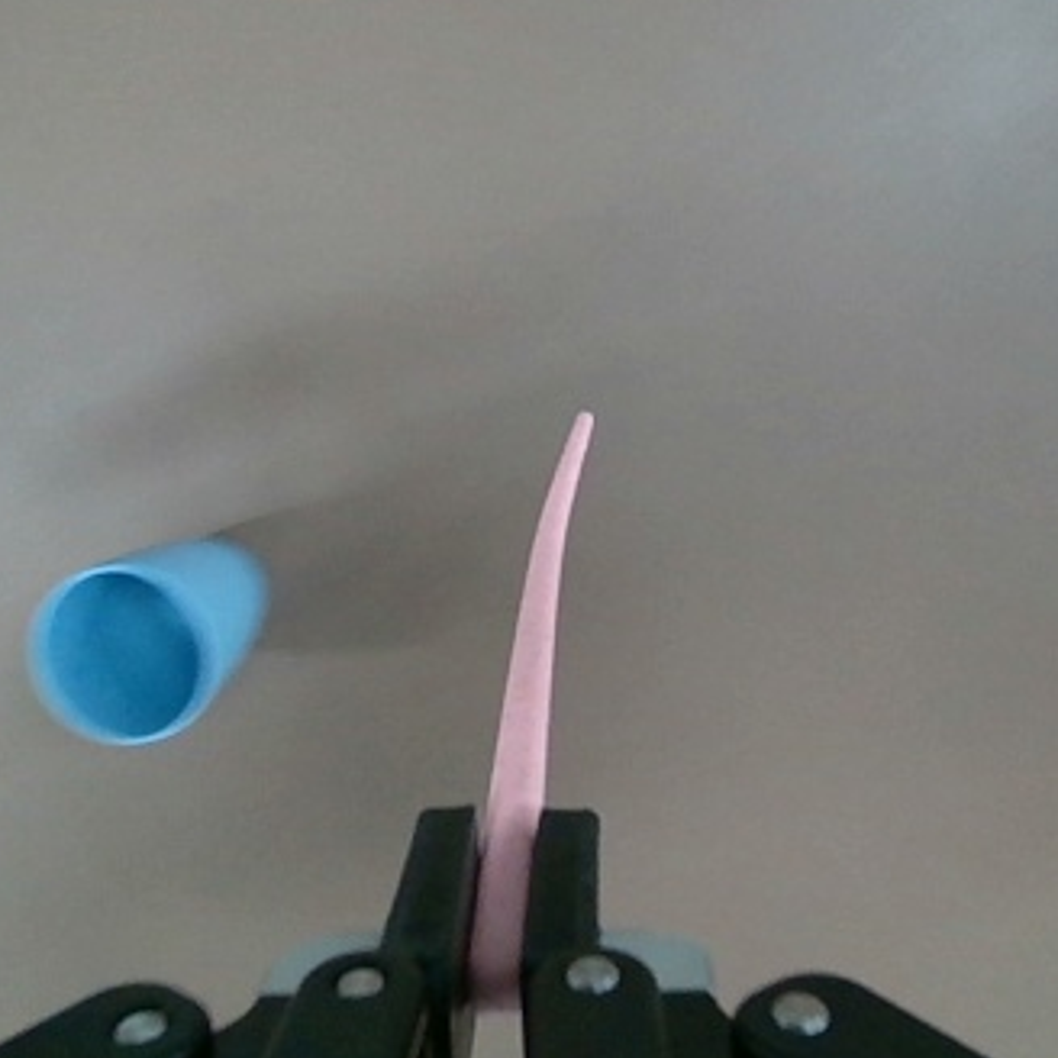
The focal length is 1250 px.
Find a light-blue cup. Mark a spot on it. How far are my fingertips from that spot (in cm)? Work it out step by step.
Where the fingertips would meet: pixel (506, 875), depth ~ 16.4 cm
Light-blue cup: pixel (140, 640), depth ~ 59.8 cm
Ahead = object depth - fingertip depth = 59.8 - 16.4 = 43.4 cm
Right of the fingertips ~ -20.4 cm
Down from the fingertips ~ 4.5 cm
Total distance = sqrt(ahead**2 + right**2 + down**2) = sqrt(43.4**2 + (-20.4)**2 + 4.5**2) = 48.2 cm
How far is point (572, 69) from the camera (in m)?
0.589
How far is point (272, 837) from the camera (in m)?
0.643
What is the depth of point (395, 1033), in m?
0.109
